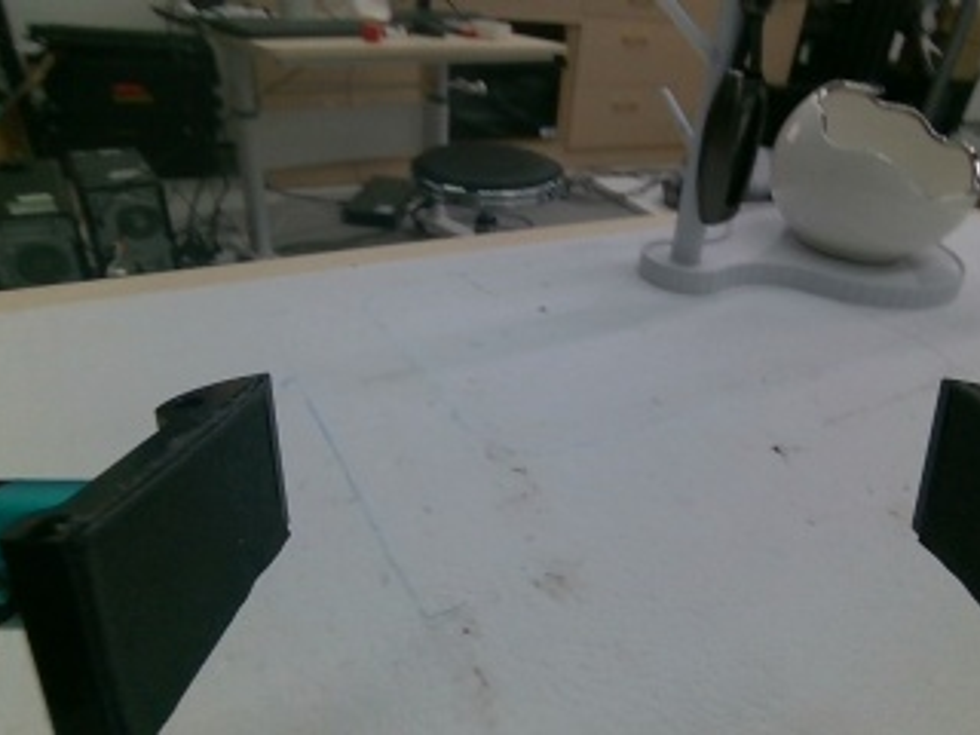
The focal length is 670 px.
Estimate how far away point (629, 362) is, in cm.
34.2
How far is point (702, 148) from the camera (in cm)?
39.5
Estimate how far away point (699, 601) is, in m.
0.21
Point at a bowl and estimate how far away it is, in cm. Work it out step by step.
Pixel: (877, 185)
Edges: (784, 124), (945, 235)
Size in the image = sqrt((945 - 784)^2 + (235 - 124)^2) = 196 px
Real size: about 12.9 cm
Distance = focal length * real size / size in the image = 670 * 12.9 / 196 = 44.1 cm
